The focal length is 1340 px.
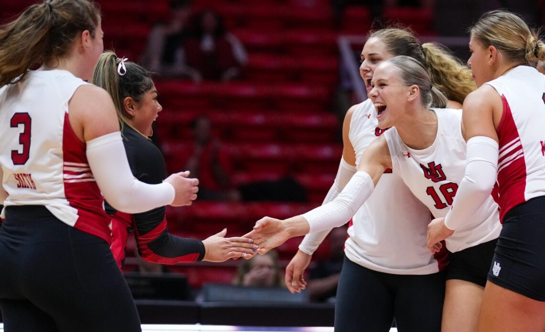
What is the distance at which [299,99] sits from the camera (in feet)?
53.8

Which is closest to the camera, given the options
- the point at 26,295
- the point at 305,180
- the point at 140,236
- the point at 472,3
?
the point at 26,295

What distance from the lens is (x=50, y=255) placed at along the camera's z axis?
156 inches

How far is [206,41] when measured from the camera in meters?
16.0

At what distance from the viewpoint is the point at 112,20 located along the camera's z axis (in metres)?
17.4

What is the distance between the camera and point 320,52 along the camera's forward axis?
17.4 m

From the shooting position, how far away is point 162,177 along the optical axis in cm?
497

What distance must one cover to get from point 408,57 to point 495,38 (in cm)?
72

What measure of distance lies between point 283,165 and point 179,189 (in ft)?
34.8

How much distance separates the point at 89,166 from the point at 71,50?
41 centimetres

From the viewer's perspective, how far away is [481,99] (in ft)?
15.6

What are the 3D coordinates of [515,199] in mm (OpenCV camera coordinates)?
(848, 118, 4699)

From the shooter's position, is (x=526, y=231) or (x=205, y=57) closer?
(x=526, y=231)

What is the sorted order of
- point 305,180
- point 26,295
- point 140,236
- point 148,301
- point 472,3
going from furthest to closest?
point 472,3
point 305,180
point 148,301
point 140,236
point 26,295

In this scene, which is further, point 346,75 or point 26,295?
point 346,75

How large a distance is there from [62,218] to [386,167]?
1983mm

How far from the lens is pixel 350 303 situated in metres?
5.73

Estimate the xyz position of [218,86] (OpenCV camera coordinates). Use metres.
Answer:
(-0.64, -0.94, 16.05)

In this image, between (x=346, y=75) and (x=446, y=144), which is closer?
(x=446, y=144)

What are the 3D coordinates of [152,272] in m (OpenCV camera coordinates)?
(-0.93, 0.83, 10.49)

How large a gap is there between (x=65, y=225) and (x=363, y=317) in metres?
2.00

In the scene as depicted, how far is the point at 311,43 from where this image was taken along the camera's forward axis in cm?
1731

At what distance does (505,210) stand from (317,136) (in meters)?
11.1
